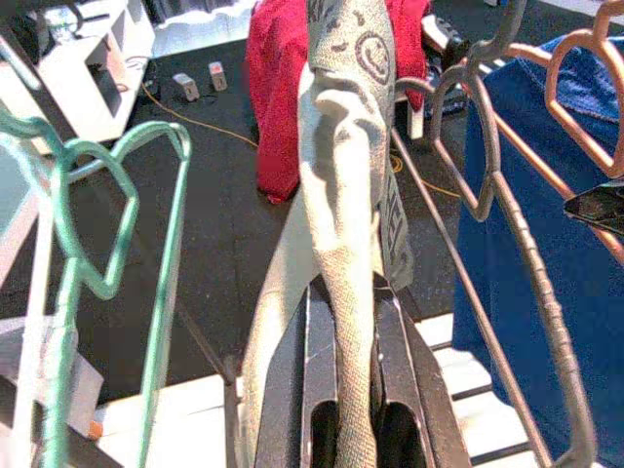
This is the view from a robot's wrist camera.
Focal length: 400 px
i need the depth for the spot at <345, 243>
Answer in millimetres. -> Approximately 84 mm.
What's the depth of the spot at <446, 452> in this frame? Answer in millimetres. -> Approximately 66 mm.
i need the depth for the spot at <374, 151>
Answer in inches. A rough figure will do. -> Approximately 4 in.
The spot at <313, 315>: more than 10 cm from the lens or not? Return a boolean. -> False
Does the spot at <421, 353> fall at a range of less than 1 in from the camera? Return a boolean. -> False
